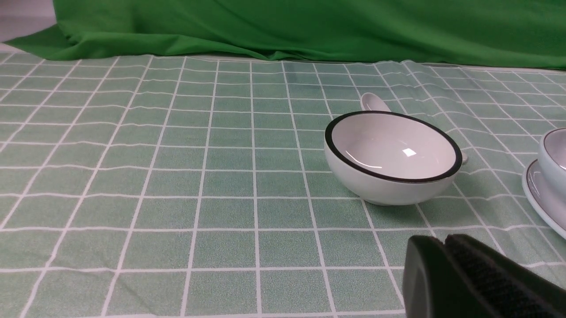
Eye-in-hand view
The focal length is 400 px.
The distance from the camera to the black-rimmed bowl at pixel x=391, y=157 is 15in.
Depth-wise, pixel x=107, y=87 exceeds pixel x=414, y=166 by 6in.
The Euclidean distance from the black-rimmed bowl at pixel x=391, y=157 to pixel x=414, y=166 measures 1in.
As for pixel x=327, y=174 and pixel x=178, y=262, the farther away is pixel x=327, y=174.
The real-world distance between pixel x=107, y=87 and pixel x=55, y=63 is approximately 4in.
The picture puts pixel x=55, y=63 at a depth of 22in.
